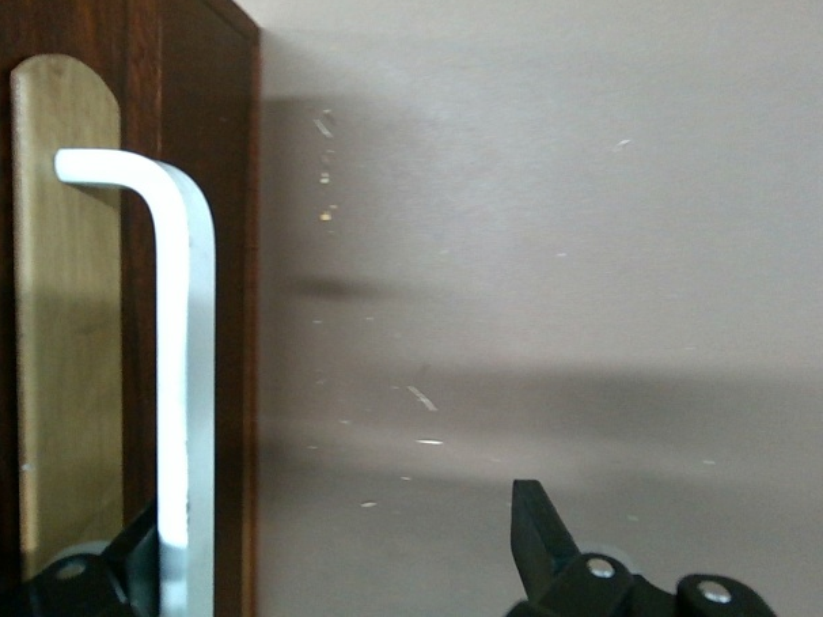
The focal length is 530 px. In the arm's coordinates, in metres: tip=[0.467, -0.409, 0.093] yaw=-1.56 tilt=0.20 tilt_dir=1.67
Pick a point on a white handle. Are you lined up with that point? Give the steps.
White handle: at (175, 201)
Where the gripper would land: (412, 399)
Gap right in the picture ~ -0.027 m
Gap up in the picture ~ 0.088 m
Picture right, in the arm's axes = (cos(yaw), sin(yaw)) = (cos(-1.56), sin(-1.56)) = (0.011, -1.000)
Picture up, in the arm's axes = (-sin(yaw), cos(yaw)) = (1.000, 0.011)
Move = gap right * picture right + gap up * picture up = -0.027 * (0.011, -1.000) + 0.088 * (1.000, 0.011) = (0.088, 0.028) m
Goal = tip + move = (0.467, -0.409) + (0.088, 0.028) = (0.555, -0.381) m
Distance to move = sqrt(0.088**2 + 0.028**2) = 0.092 m
Lined up (within 0.02 m)? 0.092 >= 0.02, so no
